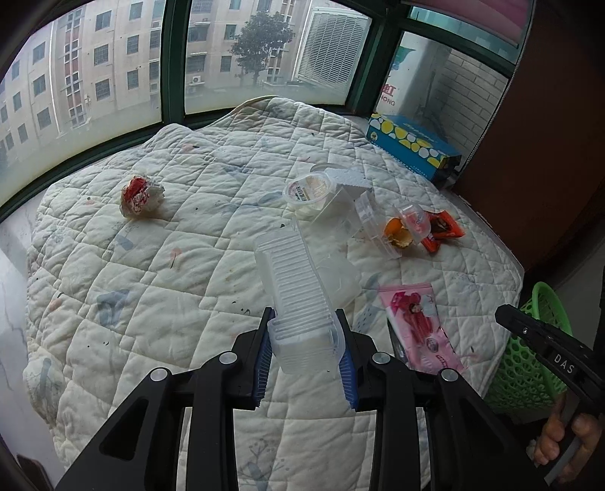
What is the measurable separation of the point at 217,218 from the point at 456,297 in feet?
1.143

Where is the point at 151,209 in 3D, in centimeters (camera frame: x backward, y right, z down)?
(-26.0, -20.1, -6.4)

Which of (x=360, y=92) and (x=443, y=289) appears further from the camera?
(x=360, y=92)

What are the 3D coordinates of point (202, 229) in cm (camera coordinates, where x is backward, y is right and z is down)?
(-26.8, -12.3, -3.4)

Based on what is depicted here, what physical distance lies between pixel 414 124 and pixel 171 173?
0.636 m

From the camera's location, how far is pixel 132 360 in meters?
0.158

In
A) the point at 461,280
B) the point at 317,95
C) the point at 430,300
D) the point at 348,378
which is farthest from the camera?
the point at 317,95

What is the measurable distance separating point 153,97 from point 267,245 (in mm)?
512

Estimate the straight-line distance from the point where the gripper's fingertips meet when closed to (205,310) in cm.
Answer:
12.3

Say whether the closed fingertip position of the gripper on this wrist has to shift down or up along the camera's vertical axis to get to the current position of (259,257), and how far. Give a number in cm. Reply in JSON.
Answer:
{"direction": "up", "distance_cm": 3.4}

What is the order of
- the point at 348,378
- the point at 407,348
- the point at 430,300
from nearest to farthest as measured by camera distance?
1. the point at 348,378
2. the point at 407,348
3. the point at 430,300

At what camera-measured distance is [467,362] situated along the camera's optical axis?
217mm

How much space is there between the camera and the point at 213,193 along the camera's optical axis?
31.1cm

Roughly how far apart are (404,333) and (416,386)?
189mm

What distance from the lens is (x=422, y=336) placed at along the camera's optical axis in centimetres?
23.2

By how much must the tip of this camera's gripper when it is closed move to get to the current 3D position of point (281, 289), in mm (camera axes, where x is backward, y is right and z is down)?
(-10, -12, -15)

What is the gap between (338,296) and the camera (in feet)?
0.798

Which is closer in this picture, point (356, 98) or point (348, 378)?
point (348, 378)

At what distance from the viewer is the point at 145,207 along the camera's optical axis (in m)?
0.245

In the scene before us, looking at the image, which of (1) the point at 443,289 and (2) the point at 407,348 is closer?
(2) the point at 407,348

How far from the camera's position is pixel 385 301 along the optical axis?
25.4cm

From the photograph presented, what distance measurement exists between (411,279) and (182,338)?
276 millimetres

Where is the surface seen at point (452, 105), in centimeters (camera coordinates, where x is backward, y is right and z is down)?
(-83.3, 78.4, -79.6)

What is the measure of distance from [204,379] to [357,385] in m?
0.051

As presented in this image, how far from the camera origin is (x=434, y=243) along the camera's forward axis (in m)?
0.315

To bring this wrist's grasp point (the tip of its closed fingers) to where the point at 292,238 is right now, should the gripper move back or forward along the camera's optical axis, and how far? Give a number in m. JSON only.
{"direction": "forward", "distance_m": 0.029}

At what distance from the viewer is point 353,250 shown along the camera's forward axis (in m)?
0.293
